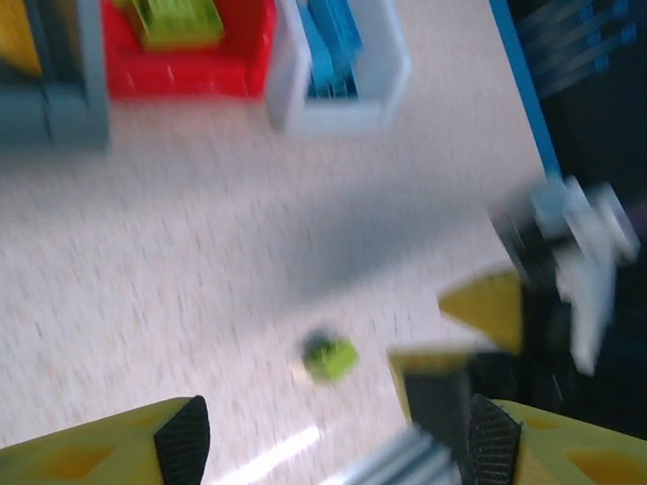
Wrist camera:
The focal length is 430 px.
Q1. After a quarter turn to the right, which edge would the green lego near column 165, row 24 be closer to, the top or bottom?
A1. Top.

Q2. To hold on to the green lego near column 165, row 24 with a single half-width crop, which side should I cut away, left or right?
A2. Right.

